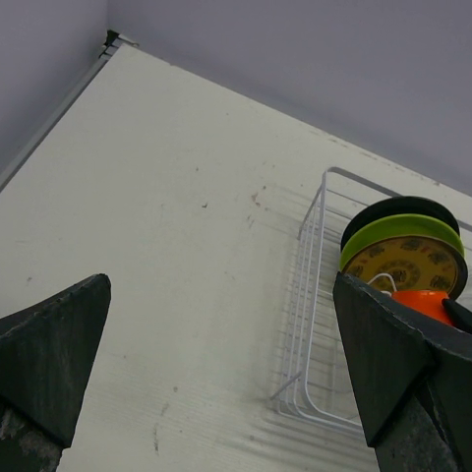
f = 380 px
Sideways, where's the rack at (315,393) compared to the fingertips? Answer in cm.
9.6 cm to the right.
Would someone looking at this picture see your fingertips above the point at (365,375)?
Yes.
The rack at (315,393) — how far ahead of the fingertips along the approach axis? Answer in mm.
78 mm.
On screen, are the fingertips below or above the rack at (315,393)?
Above.
